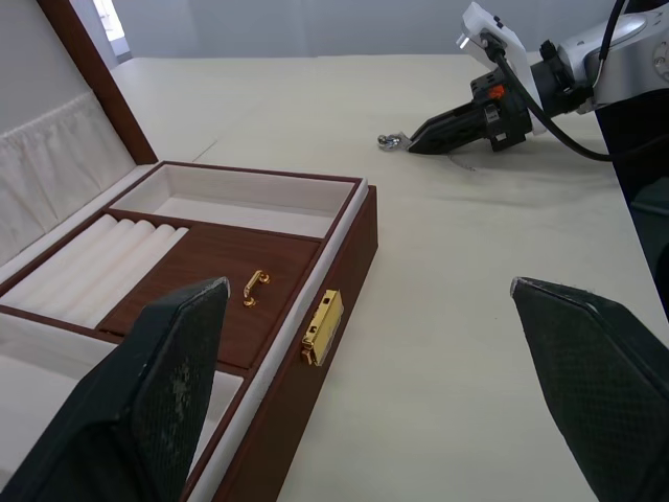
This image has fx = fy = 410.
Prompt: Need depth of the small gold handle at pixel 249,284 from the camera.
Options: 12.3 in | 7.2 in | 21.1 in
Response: 7.2 in

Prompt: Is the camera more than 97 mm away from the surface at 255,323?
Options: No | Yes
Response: Yes

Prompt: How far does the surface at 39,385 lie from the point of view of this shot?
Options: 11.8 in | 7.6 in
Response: 7.6 in

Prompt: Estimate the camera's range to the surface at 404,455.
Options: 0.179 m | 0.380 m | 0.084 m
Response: 0.179 m

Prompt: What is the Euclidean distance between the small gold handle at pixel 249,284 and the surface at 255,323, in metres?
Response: 0.020 m

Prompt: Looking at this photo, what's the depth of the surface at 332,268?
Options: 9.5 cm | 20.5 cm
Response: 20.5 cm

